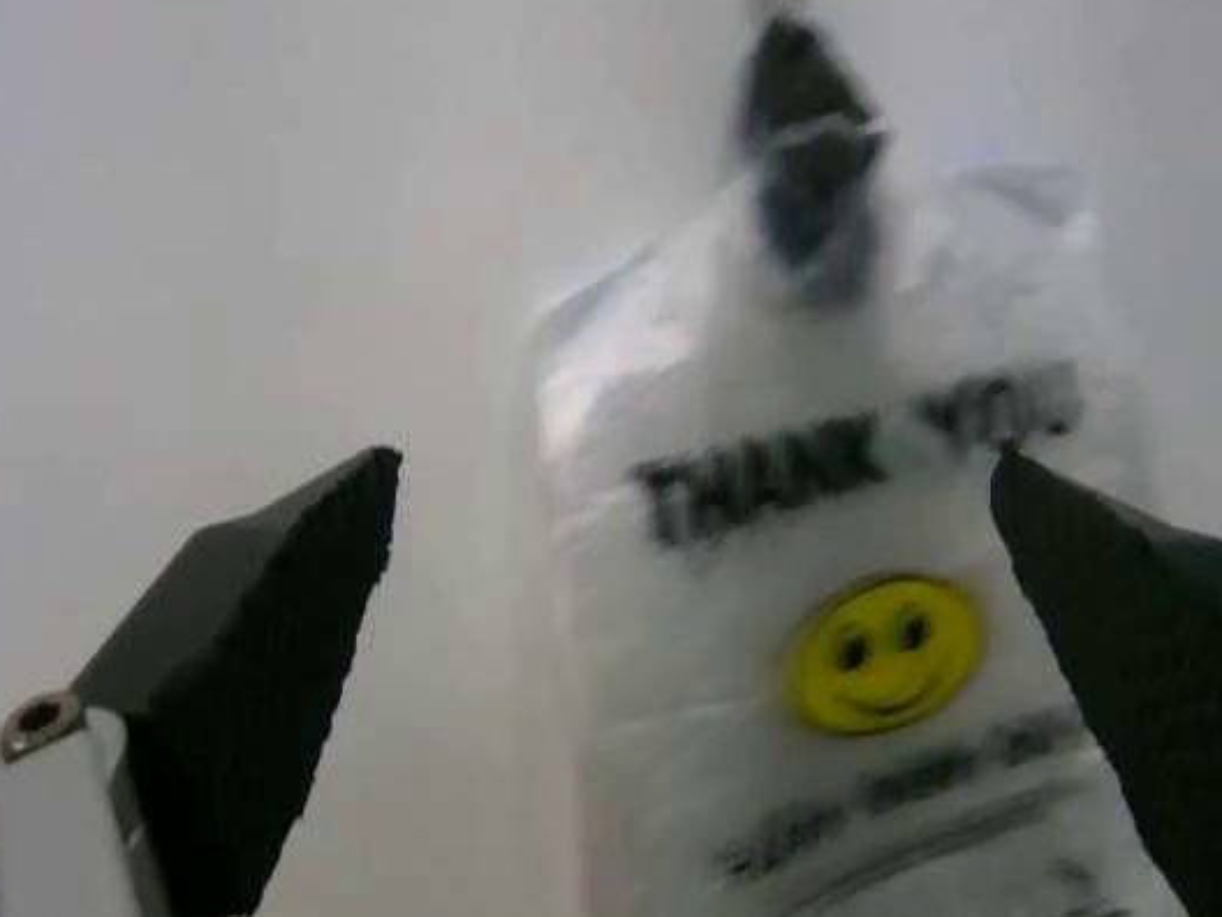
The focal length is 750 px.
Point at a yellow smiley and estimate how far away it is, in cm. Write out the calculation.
Location: (889, 651)
Edges: (787, 693), (978, 617)
Span in pixels = sqrt((978 - 787)**2 + (693 - 617)**2) = 206 px
Real span ~ 11.2 cm
Depth = focal length * real span / span in pixels = 750 * 11.2 / 206 = 40.8 cm
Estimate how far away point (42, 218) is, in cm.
31.1
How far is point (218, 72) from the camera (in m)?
0.33
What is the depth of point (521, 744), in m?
0.40
